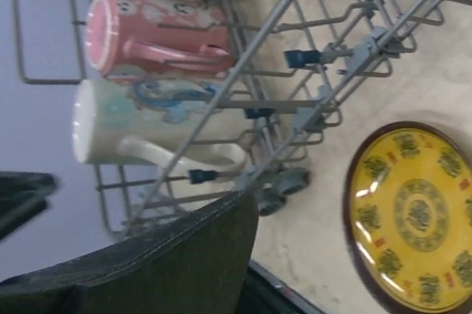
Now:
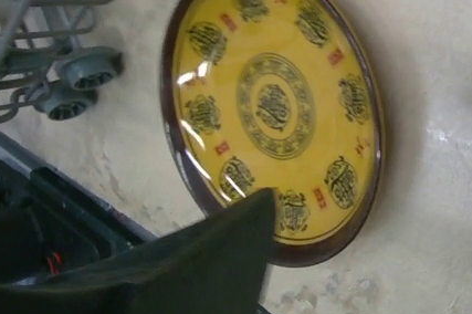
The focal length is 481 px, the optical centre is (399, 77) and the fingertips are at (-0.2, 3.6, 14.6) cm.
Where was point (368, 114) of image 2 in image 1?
out of view
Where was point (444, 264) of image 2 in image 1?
out of view
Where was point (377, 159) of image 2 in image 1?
out of view
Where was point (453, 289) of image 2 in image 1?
out of view
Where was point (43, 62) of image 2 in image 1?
[270, 177]
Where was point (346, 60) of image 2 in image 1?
[471, 187]
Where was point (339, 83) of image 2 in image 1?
[466, 201]
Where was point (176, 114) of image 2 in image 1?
[350, 217]
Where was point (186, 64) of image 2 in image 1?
[361, 183]
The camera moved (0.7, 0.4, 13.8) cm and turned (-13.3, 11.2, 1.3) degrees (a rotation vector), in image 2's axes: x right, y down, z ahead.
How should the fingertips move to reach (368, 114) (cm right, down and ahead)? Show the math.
Match in image 1: out of view, so can't triangulate
Estimated depth ≈ 20.8 cm
Right of the camera = (x - centre x) × depth / focal length = (368 - 399) × 20.8 / 481 = -1.3 cm
Down from the camera = (y - centre y) × depth / focal length = (114 - 77) × 20.8 / 481 = 1.6 cm
Offset = (right, down, depth) - fingertips = (-1.3, 1.6, 20.8) - (-0.2, 3.6, 14.6) = (-1.1, -2.0, 6.2) cm
Between the fingers? no
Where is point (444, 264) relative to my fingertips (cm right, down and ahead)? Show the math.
Match in image 1: out of view, so can't triangulate
Estimated depth ≈ 21.0 cm
Right of the camera = (x - centre x) × depth / focal length = (444 - 399) × 21.0 / 481 = 2.0 cm
Down from the camera = (y - centre y) × depth / focal length = (264 - 77) × 21.0 / 481 = 8.2 cm
Offset = (right, down, depth) - fingertips = (2.0, 8.2, 21.0) - (-0.2, 3.6, 14.6) = (2.2, 4.6, 6.4) cm
Between the fingers? no
